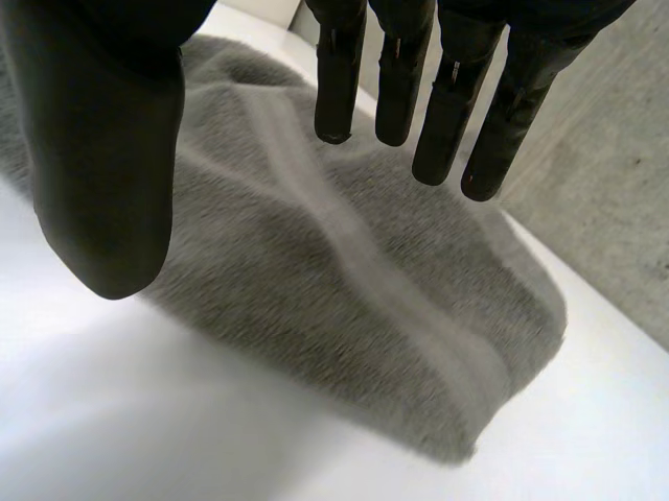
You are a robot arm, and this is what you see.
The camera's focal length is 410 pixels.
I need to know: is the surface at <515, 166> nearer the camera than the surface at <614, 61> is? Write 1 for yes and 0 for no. 0
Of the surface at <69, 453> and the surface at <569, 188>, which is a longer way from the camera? The surface at <569, 188>.
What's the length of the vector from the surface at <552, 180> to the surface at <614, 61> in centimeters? 16.1 centimeters.
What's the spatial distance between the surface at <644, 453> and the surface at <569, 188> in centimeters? 35.3 centimeters.
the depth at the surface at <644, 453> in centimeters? 32.6 centimeters.
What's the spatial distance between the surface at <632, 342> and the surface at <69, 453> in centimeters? 56.1 centimeters.
